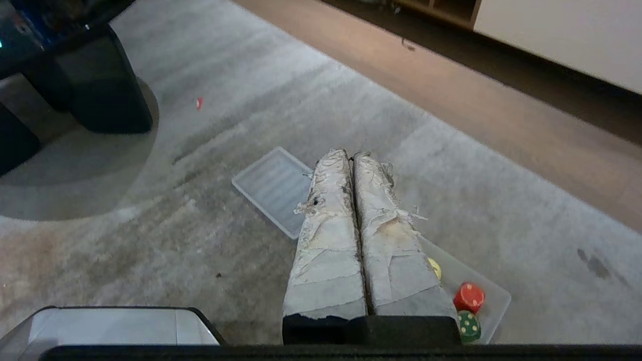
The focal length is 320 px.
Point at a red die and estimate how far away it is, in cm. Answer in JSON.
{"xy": [469, 297], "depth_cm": 63.5}
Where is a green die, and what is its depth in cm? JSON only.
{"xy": [469, 322], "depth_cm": 60.5}
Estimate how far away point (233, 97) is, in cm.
114.8
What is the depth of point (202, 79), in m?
1.224
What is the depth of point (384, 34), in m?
1.356
